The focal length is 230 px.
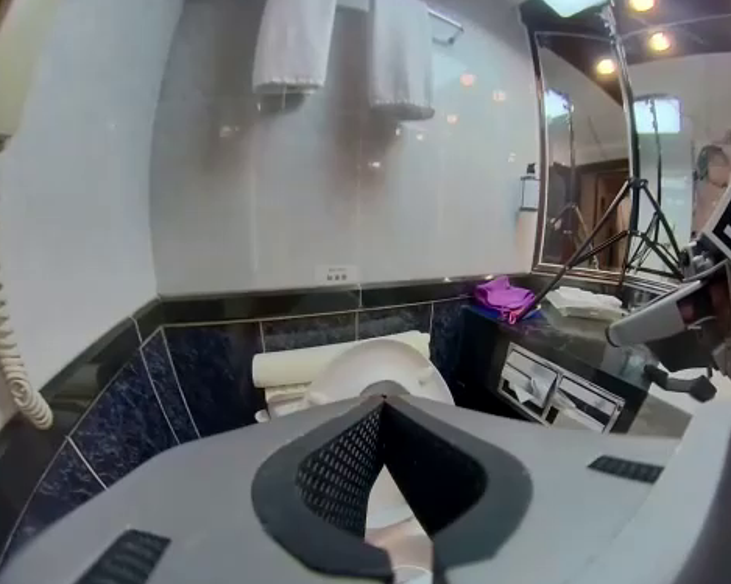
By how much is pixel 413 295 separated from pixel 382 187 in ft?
0.967

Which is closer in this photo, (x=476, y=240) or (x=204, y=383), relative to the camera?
(x=204, y=383)

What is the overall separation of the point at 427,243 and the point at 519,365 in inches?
16.04

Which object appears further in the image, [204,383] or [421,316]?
[421,316]

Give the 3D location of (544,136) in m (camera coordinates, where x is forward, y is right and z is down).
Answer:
(0.645, 0.679, -0.590)

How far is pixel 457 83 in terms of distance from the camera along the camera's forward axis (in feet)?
1.654

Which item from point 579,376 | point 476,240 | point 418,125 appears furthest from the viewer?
point 476,240

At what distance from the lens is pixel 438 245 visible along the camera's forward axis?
0.624 meters

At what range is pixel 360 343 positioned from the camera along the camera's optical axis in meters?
0.409

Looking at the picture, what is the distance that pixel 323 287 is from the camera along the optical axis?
548 mm

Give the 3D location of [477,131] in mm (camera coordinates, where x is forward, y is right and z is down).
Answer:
(567, 332, -479)

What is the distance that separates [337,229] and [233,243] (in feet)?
0.749

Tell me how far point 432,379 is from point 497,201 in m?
0.587

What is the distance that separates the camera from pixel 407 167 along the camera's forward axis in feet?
1.745

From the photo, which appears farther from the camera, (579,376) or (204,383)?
(204,383)

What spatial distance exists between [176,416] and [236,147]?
2.018 ft

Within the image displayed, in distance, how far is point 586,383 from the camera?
36.4 centimetres

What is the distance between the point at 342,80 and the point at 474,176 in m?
0.446

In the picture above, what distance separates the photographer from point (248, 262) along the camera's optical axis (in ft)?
1.566

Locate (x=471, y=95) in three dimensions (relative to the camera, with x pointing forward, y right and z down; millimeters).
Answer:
(528, 311, -586)

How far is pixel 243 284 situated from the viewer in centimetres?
48.7

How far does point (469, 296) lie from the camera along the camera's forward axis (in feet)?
2.343

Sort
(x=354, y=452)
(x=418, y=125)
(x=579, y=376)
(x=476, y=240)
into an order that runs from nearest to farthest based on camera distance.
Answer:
(x=354, y=452) < (x=579, y=376) < (x=418, y=125) < (x=476, y=240)
